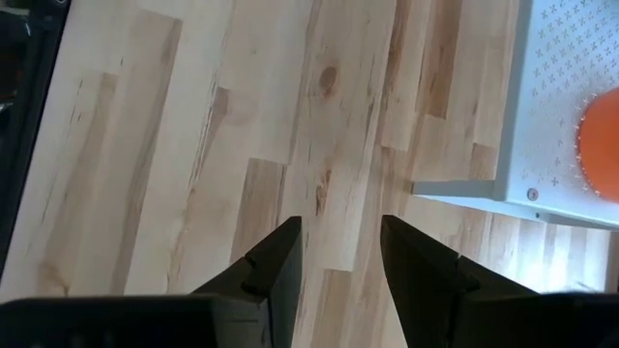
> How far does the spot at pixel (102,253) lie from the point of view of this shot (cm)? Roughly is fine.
Approximately 28 cm.
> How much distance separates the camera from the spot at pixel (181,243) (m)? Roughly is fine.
Approximately 0.30 m.
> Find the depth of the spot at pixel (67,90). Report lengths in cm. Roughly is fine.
It's 28 cm away.
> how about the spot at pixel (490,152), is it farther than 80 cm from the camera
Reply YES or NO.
NO.
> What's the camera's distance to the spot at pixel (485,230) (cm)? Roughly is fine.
Looks like 39 cm.
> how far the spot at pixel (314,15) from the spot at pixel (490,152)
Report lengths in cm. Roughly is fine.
Around 27 cm, point to point.
